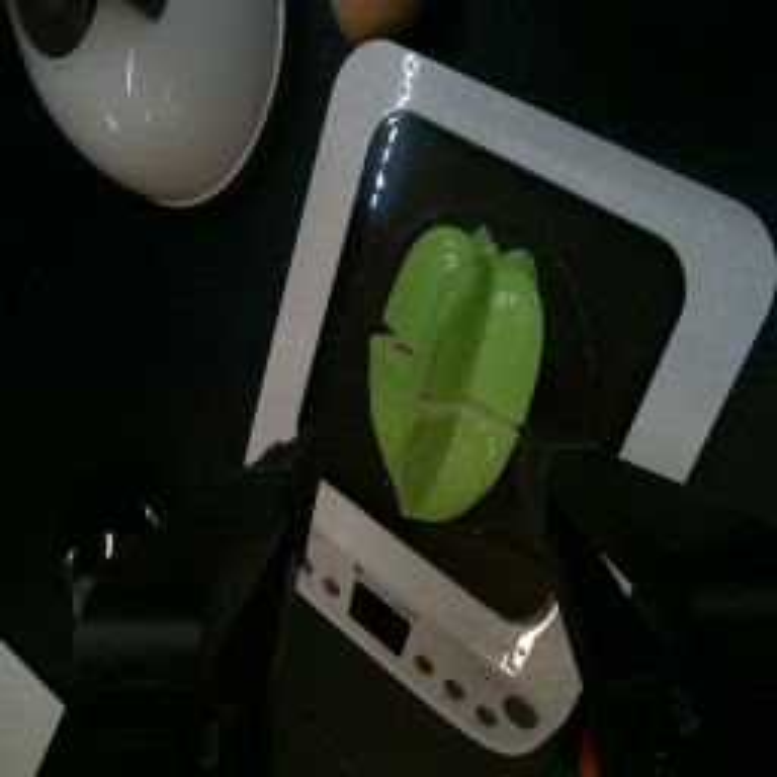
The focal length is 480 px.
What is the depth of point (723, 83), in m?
0.16
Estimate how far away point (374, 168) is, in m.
0.18
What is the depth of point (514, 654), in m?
0.18
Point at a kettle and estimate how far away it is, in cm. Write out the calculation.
Position in the image: (171, 101)
Opposite edges: (44, 103), (271, 103)
Size in pixels = 271 - 44 = 227 px
Actual size ≈ 8.9 cm
Distance = focal length × actual size / size in pixels = 480 × 8.9 / 227 = 18.8 cm
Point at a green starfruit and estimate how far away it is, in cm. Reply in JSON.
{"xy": [459, 414], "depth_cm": 15.5}
